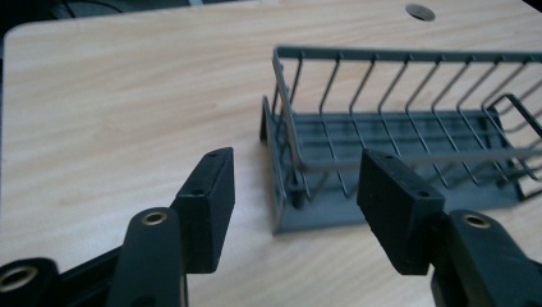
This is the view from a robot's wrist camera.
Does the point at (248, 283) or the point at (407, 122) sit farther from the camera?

The point at (407, 122).

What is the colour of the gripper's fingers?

The gripper's fingers are black.

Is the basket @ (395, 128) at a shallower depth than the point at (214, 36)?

Yes.

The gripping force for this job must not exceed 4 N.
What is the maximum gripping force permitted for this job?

4 N.

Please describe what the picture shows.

The picture shows a grey wire rack with a solid tray beneath it on a light wooden table, with the two dark fingers of a gripper in the foreground.

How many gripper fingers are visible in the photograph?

Two gripper fingers are visible.

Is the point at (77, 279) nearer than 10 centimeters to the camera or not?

Yes.

